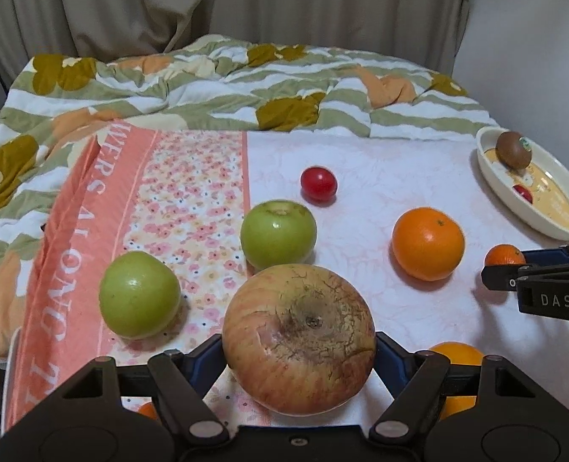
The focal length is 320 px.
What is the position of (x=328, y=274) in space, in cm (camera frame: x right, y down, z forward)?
(2.0, 1.9, 13.9)

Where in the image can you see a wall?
(551,36)

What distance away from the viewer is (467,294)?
0.718 feet

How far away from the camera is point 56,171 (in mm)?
556

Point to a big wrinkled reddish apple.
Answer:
(299, 338)

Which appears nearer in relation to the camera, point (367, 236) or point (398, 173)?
point (367, 236)

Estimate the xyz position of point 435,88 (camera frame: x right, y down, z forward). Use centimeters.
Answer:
(51.7, -51.7, 93.4)

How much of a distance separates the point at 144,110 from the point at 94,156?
1.720 ft

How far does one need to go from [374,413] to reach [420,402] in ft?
0.390

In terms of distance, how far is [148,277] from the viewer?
0.173 metres

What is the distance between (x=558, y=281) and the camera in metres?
0.107

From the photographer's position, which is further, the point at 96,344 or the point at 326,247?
the point at 326,247

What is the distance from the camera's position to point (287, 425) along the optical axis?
6.14 inches

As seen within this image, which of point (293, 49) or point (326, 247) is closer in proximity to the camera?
point (326, 247)

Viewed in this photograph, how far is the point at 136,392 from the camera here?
0.086 meters

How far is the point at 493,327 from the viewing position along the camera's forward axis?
19.9cm

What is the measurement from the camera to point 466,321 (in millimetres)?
203

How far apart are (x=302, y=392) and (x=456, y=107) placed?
1020mm

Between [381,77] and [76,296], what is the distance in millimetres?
1016
